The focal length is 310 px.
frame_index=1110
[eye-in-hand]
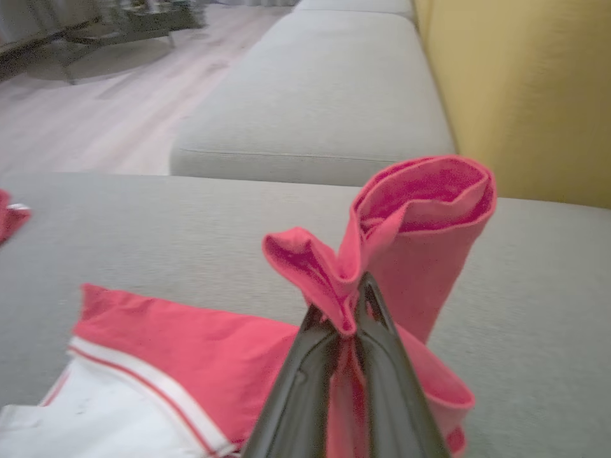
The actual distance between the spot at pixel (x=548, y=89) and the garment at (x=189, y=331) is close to 46 centimetres.
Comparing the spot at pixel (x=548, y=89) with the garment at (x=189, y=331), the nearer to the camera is the garment at (x=189, y=331).
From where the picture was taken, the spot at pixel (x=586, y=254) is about 30 centimetres away.
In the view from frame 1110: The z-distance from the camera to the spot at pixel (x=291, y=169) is 55 centimetres.
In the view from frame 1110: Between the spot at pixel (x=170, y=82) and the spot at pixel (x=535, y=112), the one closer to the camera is the spot at pixel (x=535, y=112).
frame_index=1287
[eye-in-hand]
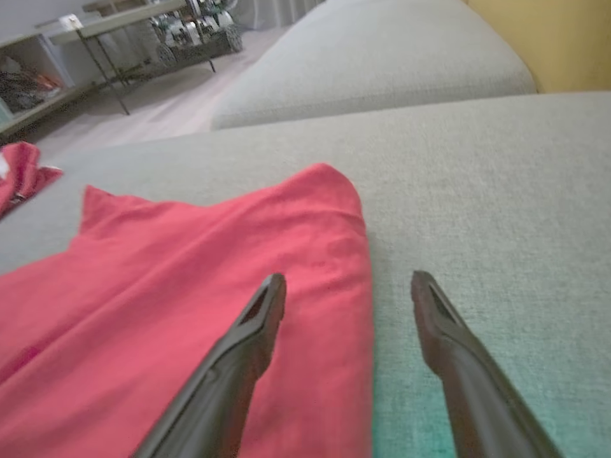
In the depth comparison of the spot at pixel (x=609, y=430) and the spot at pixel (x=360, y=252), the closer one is the spot at pixel (x=609, y=430).
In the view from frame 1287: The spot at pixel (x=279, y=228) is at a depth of 16 centimetres.
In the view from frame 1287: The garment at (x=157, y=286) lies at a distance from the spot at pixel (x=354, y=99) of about 40 centimetres.
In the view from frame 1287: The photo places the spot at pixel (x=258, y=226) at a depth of 16 centimetres.
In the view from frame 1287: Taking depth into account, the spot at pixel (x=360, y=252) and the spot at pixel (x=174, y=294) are 9 centimetres apart.
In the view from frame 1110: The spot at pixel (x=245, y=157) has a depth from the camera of 56 centimetres.
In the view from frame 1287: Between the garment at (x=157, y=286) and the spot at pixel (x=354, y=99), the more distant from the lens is the spot at pixel (x=354, y=99).
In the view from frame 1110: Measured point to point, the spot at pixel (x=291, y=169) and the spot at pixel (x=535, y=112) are 37 centimetres apart.
